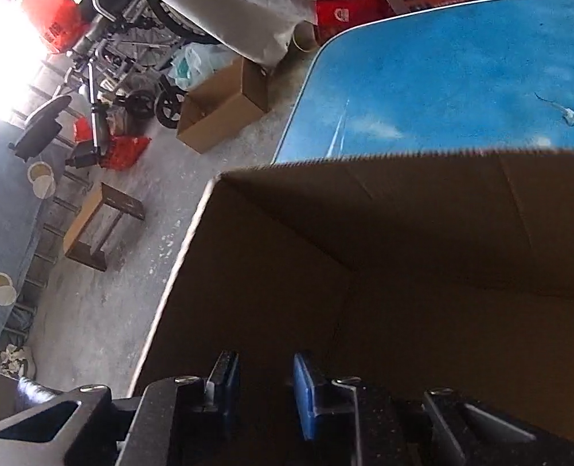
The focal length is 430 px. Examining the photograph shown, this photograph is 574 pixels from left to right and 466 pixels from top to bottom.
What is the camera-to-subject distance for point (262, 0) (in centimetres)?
109.1

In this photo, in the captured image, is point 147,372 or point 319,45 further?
point 319,45

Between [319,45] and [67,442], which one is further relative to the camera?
[319,45]

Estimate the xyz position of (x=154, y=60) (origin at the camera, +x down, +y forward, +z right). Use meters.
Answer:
(-0.696, 1.563, -0.517)

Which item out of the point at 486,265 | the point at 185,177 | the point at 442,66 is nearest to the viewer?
the point at 486,265

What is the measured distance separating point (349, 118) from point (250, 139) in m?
0.982

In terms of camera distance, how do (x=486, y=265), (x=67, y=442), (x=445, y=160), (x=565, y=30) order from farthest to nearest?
1. (x=565, y=30)
2. (x=486, y=265)
3. (x=445, y=160)
4. (x=67, y=442)

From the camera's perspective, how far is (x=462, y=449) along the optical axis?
2.43 inches

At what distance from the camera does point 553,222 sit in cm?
13.0

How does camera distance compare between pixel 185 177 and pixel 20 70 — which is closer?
pixel 185 177

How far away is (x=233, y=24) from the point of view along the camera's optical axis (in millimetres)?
1199

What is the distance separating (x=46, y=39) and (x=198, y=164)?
950mm

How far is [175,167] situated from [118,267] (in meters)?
0.435

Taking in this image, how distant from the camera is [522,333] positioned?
186 millimetres

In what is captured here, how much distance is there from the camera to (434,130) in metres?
0.278

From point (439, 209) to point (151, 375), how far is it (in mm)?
135

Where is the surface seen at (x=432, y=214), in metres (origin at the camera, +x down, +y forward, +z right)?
(-0.008, 0.163, 0.057)

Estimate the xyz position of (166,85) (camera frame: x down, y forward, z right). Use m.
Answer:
(-0.566, 1.518, -0.447)

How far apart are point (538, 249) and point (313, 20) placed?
3.850ft

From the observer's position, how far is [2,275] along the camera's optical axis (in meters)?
1.857

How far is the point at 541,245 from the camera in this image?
0.484 ft

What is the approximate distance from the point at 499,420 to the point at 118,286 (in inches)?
61.49

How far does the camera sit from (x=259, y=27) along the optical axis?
3.983 feet
